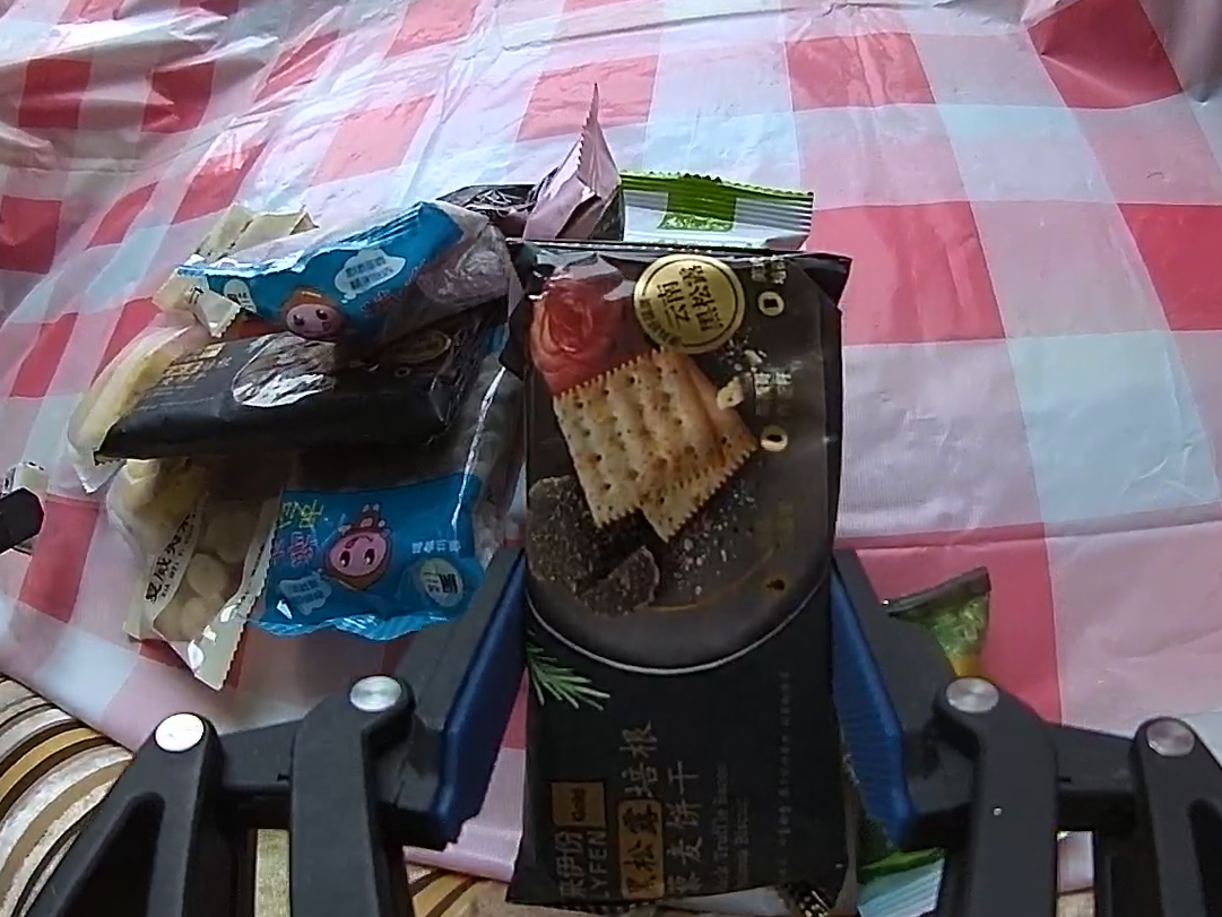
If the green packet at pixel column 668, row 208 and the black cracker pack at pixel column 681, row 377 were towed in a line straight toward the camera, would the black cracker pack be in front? yes
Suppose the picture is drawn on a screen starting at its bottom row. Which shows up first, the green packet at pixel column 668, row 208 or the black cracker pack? the black cracker pack
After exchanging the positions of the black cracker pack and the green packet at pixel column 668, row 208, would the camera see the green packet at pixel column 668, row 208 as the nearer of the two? yes
